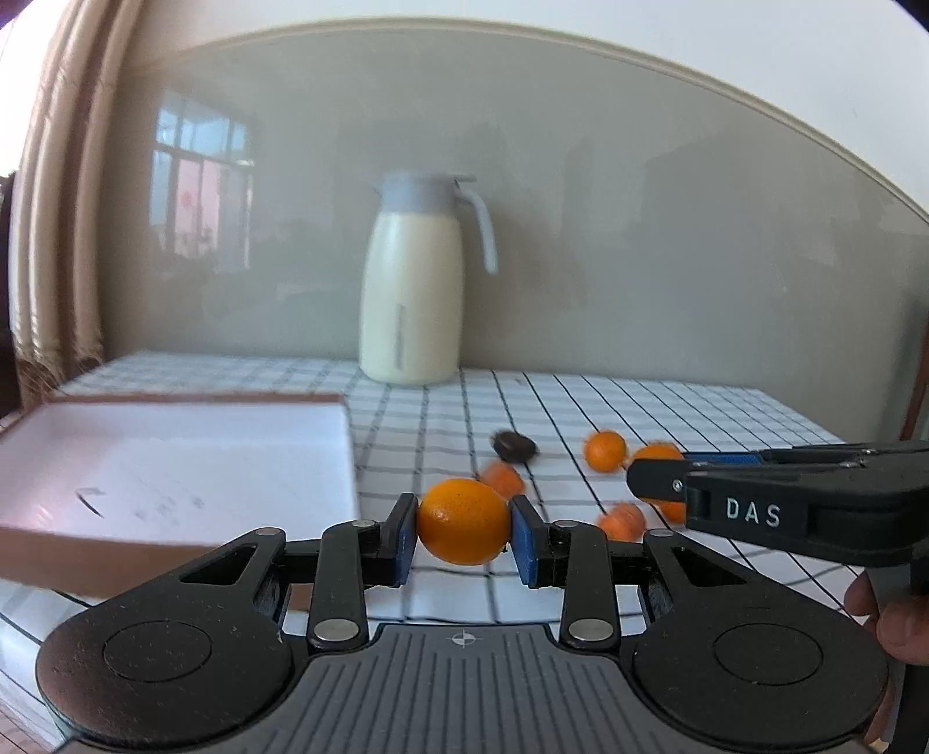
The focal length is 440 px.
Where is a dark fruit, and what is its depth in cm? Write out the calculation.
Pixel: (511, 446)
Opposite edges: (492, 446), (536, 446)
Apparent span = 536 - 492 = 44 px
Physical span ≈ 3.9 cm
Distance from the camera = focal length · physical span / apparent span = 440 · 3.9 / 44 = 39.0 cm
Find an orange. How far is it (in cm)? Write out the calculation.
Pixel: (463, 519)
Opposite edges: (463, 479), (463, 565)
Apparent span = 565 - 479 = 86 px
Physical span ≈ 2.9 cm
Distance from the camera = focal length · physical span / apparent span = 440 · 2.9 / 86 = 14.8 cm
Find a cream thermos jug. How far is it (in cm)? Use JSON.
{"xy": [414, 268], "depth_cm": 49.8}
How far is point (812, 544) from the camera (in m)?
0.081
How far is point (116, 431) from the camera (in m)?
0.313
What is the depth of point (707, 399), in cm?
60.9
